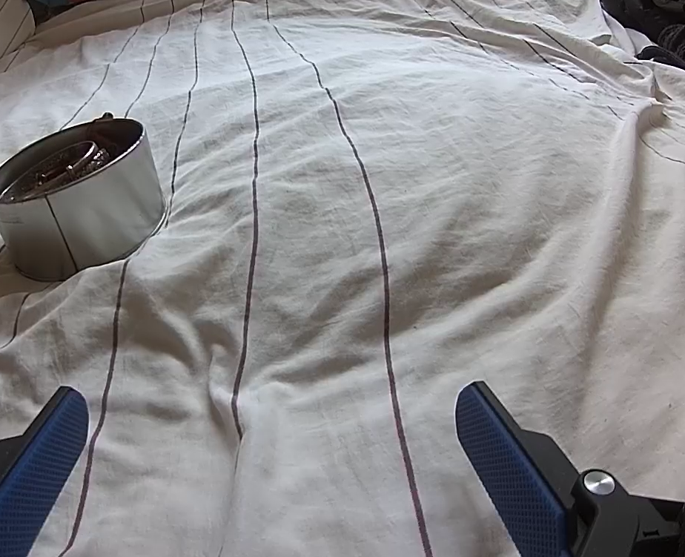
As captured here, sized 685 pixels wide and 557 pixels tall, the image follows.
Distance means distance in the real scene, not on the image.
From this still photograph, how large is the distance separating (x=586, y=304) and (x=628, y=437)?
59 mm

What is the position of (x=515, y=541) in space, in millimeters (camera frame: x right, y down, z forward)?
(37, 52, 77)

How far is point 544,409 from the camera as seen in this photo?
133mm

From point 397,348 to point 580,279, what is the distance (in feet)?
0.28

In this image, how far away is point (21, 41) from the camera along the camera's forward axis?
58.9 centimetres

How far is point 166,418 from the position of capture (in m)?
0.14

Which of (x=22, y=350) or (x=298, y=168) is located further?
(x=298, y=168)

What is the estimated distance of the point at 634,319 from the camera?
152 mm

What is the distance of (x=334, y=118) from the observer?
0.924 feet

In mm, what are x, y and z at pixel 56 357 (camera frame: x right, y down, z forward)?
(-108, 31, 148)

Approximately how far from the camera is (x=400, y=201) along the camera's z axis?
20.8 cm

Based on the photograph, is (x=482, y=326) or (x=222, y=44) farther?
(x=222, y=44)

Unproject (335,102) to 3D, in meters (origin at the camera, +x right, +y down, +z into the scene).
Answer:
(-0.002, -0.120, 0.299)

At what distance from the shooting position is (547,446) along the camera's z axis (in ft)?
0.27

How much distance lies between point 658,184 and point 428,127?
0.15 m

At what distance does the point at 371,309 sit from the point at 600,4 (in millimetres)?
819

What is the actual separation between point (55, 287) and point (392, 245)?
0.15m

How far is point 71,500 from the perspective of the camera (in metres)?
0.11

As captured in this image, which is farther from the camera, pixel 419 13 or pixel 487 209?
pixel 419 13

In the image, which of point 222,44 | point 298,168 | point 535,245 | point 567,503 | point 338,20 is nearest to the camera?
point 567,503

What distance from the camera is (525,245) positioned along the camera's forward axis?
0.19 meters

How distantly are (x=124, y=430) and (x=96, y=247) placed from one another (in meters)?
0.10

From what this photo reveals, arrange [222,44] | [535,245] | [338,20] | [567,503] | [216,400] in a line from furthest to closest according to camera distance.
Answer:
[338,20], [222,44], [535,245], [216,400], [567,503]
